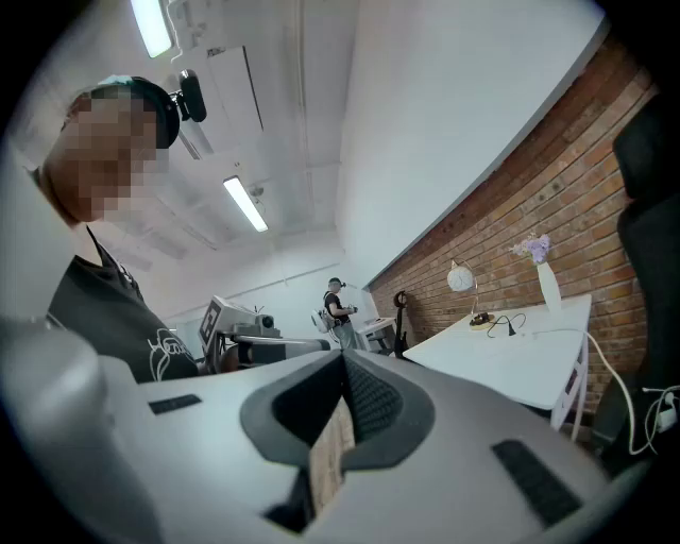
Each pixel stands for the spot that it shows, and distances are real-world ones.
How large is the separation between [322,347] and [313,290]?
3122mm

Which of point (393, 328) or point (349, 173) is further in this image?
point (393, 328)

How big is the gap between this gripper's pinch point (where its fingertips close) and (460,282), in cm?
84.7

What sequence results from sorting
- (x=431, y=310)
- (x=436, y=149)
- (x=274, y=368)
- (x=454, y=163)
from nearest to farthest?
(x=274, y=368)
(x=454, y=163)
(x=436, y=149)
(x=431, y=310)

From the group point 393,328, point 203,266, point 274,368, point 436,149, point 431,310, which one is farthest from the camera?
point 203,266

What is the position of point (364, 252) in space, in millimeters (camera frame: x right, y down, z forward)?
(347, -290, 2347)

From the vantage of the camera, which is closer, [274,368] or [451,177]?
[274,368]

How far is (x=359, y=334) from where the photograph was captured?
2245 millimetres

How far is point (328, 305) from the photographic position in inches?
98.53

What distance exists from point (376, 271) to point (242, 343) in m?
2.06

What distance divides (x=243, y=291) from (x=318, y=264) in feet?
5.62

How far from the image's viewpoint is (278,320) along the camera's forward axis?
299.5 centimetres

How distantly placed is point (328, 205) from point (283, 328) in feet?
8.48

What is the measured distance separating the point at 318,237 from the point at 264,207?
134.3cm

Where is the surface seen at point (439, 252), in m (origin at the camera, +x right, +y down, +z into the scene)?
(0.769, -0.154, 1.145)

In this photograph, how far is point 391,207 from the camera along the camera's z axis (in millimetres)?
1340

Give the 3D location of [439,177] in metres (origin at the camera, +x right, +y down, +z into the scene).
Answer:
(0.562, -0.540, 0.762)

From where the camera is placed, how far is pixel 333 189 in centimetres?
264.6

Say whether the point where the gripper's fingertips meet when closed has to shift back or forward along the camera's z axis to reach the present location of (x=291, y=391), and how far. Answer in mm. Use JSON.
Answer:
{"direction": "back", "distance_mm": 51}

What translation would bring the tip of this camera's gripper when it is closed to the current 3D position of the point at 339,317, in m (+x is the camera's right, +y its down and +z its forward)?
(-0.025, 0.651, 2.330)

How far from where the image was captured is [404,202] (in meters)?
1.15

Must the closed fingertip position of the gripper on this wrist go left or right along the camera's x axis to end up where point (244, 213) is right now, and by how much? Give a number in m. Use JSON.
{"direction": "left", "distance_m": 1.404}

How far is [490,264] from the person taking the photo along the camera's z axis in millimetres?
740

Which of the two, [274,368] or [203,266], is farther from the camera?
[203,266]

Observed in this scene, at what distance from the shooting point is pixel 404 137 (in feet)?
2.84

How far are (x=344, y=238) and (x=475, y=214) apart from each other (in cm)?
256.0

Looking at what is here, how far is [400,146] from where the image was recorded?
943 millimetres
